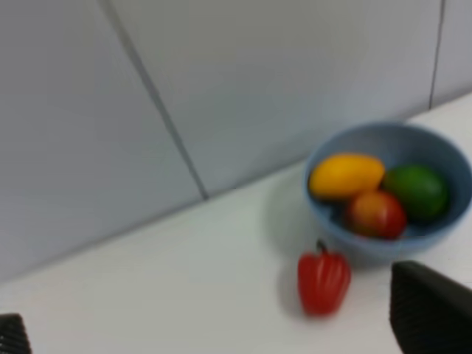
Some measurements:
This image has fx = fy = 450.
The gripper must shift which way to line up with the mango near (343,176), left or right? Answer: The answer is right.
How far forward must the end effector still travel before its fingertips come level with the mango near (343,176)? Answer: Around 14.9 in forward.
